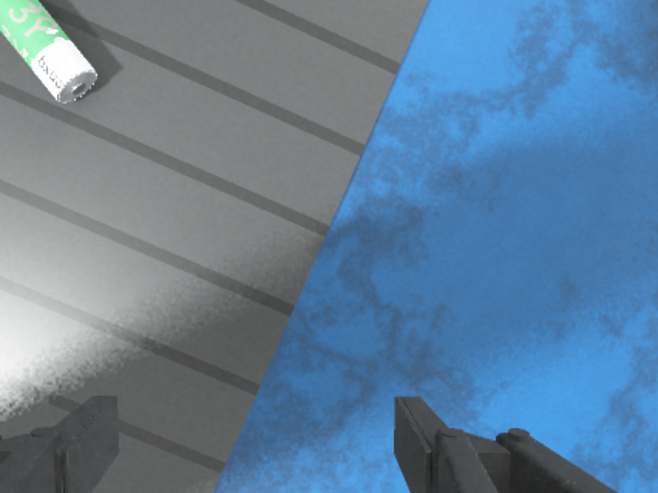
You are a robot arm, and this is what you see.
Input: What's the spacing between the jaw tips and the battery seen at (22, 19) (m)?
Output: approx 0.193 m
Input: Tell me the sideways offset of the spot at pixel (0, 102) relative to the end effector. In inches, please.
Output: Something like 4.8 in to the left.
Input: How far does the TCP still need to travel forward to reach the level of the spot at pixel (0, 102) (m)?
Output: Approx. 0.103 m.
